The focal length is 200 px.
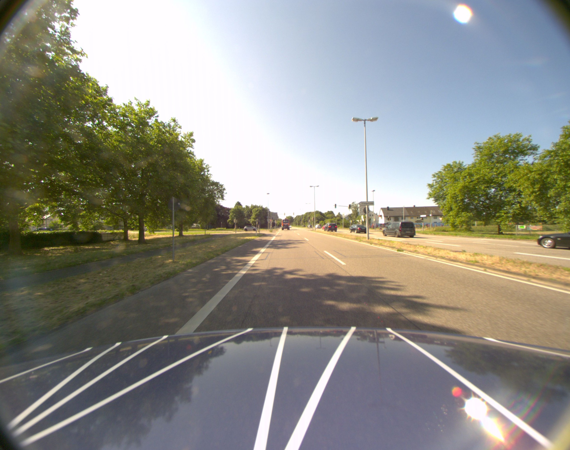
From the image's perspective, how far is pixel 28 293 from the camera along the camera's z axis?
5.40 m

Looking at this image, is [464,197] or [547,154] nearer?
[547,154]

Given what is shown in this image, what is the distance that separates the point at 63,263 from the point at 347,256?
15156mm

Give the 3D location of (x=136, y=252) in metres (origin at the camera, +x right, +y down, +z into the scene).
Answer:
(-10.68, 1.79, 14.24)

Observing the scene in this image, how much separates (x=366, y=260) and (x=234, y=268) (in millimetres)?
5675

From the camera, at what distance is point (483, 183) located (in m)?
31.7

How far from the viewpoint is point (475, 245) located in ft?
46.1

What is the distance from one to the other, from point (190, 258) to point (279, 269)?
5.72m

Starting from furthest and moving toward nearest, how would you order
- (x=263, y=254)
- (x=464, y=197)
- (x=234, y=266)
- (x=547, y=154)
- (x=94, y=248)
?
(x=464, y=197), (x=547, y=154), (x=94, y=248), (x=263, y=254), (x=234, y=266)

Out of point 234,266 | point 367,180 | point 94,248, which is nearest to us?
point 234,266

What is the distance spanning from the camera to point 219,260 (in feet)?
33.1

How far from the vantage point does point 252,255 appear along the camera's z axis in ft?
36.8

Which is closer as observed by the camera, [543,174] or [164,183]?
[164,183]

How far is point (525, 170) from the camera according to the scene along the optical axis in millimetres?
23641

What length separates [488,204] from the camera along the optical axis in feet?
108

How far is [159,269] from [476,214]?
172ft

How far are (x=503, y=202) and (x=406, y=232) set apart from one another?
2314 centimetres

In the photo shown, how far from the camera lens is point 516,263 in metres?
7.37

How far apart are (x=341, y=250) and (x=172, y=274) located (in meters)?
8.97

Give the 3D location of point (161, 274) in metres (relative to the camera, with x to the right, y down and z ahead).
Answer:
(-4.43, 1.68, 7.12)

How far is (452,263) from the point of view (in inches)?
292

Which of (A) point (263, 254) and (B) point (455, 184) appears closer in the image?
(A) point (263, 254)

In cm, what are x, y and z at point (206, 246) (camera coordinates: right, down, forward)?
(-668, 159, 1673)
